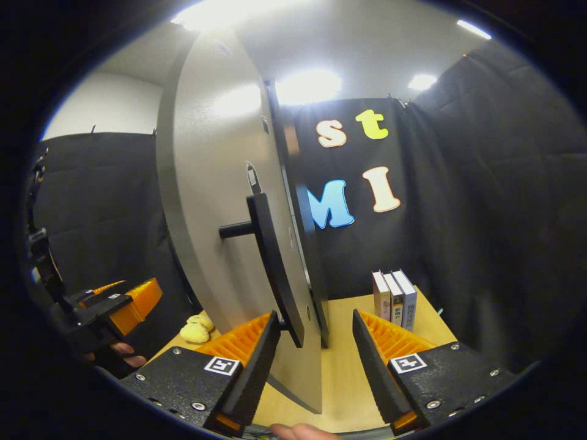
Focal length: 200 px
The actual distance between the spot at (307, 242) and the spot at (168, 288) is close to 37.5 in.
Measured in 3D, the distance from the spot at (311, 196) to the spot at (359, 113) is 29.4 in.
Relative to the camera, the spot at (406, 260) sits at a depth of 37.0 in.
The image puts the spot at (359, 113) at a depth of 42.3 in.
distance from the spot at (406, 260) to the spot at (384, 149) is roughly 30.0 in
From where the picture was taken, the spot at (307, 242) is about 18.2 in away.
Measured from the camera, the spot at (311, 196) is 42.0 in away.
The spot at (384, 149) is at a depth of 40.3 in.
